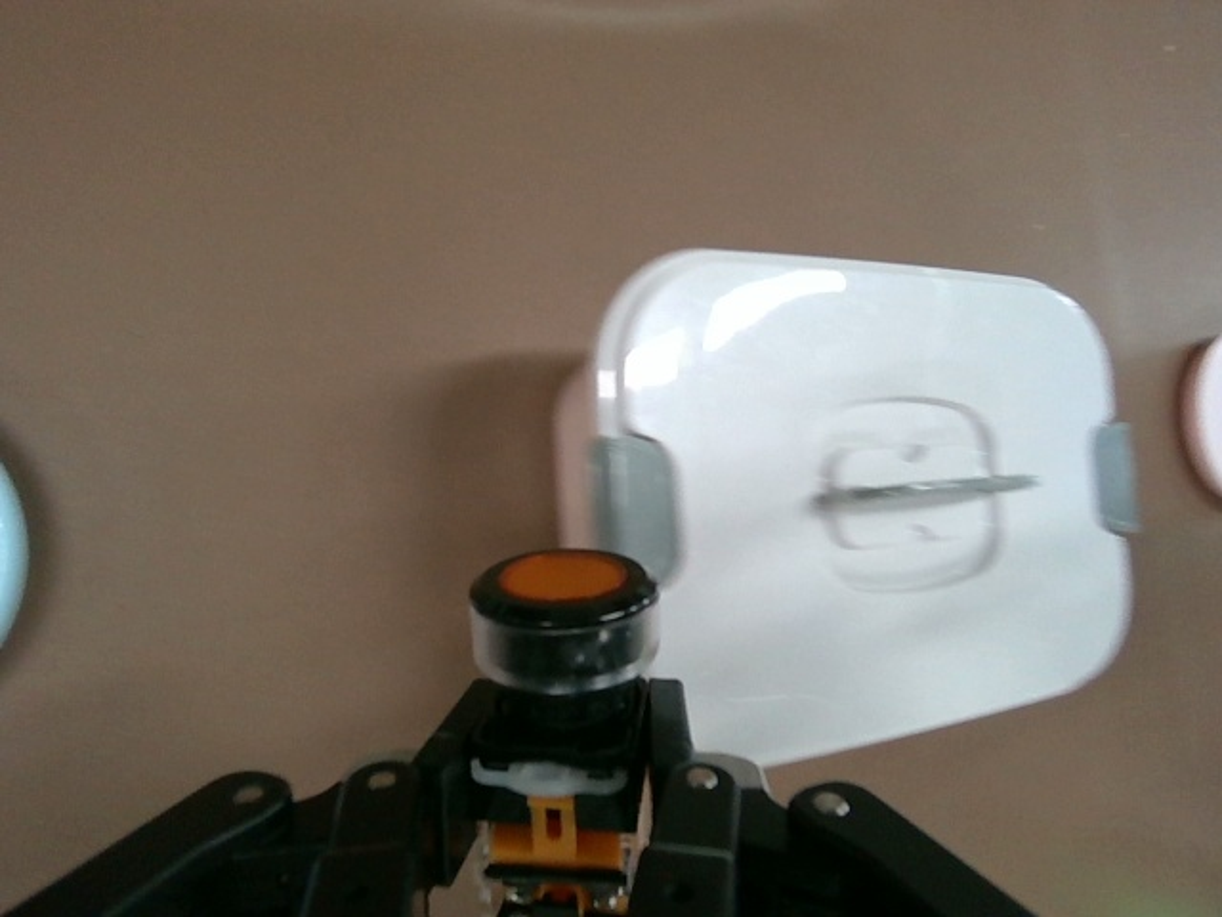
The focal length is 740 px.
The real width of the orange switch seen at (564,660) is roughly 3.4 centimeters.
